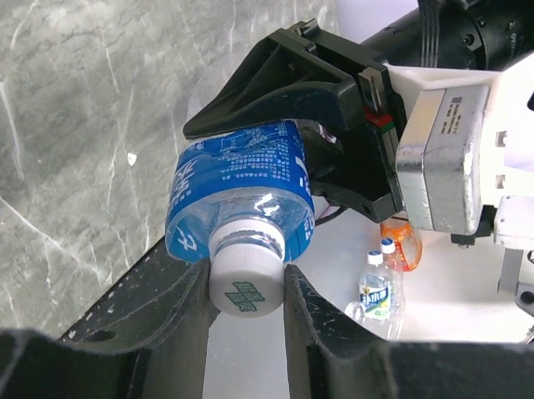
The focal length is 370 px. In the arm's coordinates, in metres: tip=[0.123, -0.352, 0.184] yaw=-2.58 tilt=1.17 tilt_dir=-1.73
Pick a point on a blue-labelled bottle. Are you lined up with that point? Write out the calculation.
Blue-labelled bottle: pixel (240, 213)
Going straight down, the gripper lands at: (180, 256)
Gap right in the image ≈ 0.000 m
Gap up in the image ≈ 0.022 m
Image right, in the arm's axes = (cos(yaw), sin(yaw)) = (cos(-2.58), sin(-2.58)) = (-0.846, -0.533)
Image up, in the arm's axes = (-sin(yaw), cos(yaw)) = (0.533, -0.846)
Move = gap right · image right + gap up · image up = 0.000 · (-0.846, -0.533) + 0.022 · (0.533, -0.846) = (0.012, -0.019) m
Target = tip + move = (0.123, -0.352) + (0.012, -0.019) = (0.135, -0.371) m
Distance to move = √(0.012² + (-0.019)²) = 0.022 m
Lined up (within 0.02 m)? 0.022 ≥ 0.02, so no
